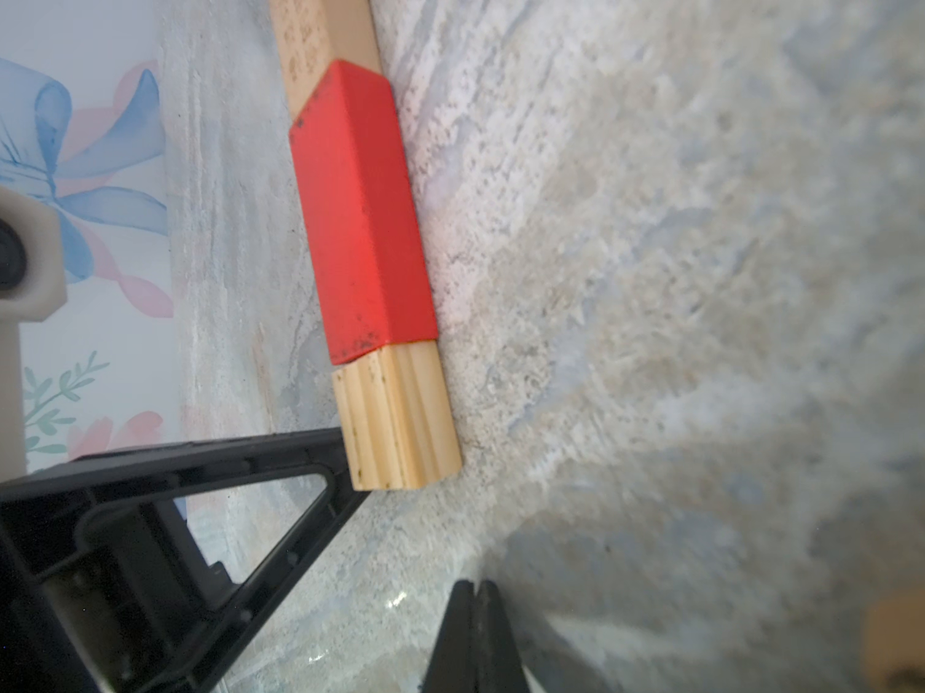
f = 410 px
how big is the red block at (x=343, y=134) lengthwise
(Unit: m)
0.061 m.
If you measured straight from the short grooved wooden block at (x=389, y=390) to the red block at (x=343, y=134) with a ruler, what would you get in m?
0.055 m.
